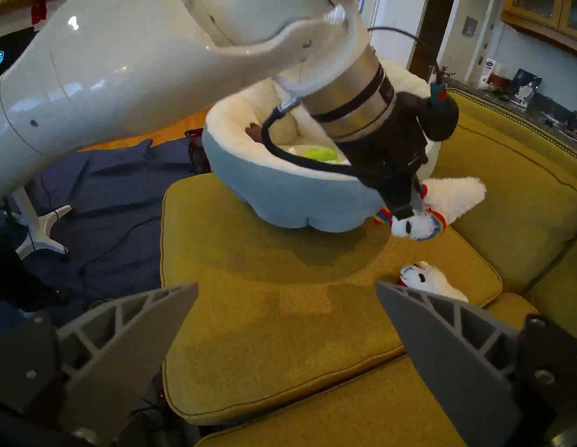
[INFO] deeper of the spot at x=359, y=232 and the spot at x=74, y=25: spot at x=359, y=232
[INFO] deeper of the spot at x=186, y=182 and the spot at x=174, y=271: spot at x=186, y=182
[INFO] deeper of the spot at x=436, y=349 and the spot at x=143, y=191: spot at x=143, y=191
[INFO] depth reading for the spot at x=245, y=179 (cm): 42.0
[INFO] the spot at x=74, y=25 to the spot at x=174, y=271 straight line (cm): 42.6
